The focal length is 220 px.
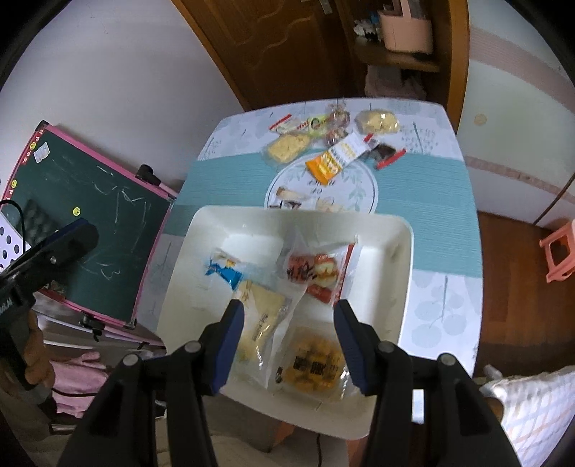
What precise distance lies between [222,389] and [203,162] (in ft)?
1.77

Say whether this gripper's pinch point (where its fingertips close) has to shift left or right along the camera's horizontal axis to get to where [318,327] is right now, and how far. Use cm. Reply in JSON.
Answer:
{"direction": "right", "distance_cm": 4.1}

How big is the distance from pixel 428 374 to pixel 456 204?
1.101 ft

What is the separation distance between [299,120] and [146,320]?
593mm

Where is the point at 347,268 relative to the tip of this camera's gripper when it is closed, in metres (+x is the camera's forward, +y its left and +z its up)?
(0.139, -0.073, 0.011)

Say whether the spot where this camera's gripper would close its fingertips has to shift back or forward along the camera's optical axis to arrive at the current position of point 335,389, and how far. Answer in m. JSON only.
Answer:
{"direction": "forward", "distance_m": 0.085}

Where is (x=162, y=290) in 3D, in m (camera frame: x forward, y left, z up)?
(0.415, 0.272, -0.093)

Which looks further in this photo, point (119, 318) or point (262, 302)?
point (119, 318)

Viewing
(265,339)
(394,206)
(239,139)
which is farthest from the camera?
(239,139)

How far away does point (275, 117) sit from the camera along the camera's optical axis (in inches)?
20.35

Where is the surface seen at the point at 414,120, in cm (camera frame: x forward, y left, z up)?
(36.9, -28.1, 28.2)

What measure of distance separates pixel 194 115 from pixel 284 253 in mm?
1209

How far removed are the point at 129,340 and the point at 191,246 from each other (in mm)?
610

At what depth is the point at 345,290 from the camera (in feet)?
0.91

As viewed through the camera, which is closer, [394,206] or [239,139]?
[394,206]

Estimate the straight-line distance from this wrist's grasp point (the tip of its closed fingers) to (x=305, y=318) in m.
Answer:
0.18

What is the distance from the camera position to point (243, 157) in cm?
48.6

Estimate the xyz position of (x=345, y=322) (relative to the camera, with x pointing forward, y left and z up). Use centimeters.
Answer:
(9.9, -2.8, -3.6)

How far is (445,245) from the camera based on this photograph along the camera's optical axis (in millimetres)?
267

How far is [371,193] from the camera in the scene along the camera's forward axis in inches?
13.36

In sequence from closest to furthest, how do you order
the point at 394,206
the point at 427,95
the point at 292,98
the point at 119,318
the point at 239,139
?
the point at 394,206 < the point at 239,139 < the point at 119,318 < the point at 427,95 < the point at 292,98

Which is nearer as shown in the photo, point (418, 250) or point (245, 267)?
point (418, 250)

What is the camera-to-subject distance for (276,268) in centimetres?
34.0

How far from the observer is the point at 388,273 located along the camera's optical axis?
11.12 inches

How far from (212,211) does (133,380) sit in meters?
0.31

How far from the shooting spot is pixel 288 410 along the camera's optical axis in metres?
0.20

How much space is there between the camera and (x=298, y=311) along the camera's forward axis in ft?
0.98
